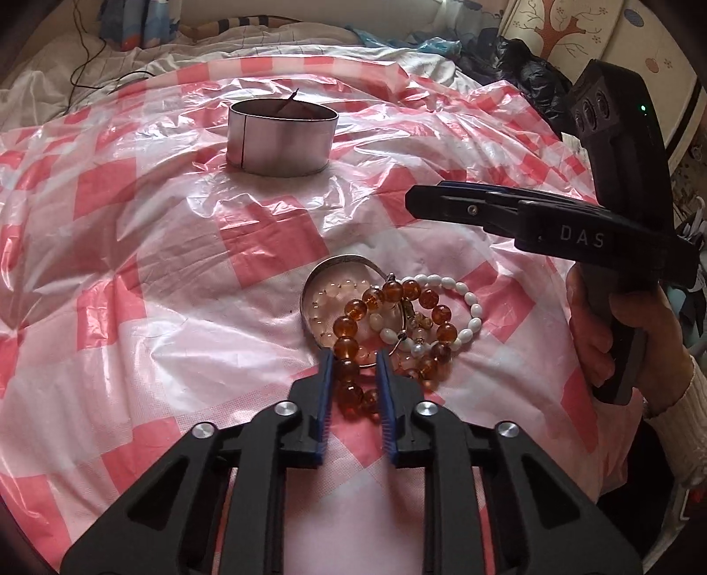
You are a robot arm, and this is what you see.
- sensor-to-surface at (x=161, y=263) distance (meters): 0.129
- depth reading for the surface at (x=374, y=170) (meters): 0.218
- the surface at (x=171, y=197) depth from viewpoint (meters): 0.151
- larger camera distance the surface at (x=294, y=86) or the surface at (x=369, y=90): surface at (x=369, y=90)
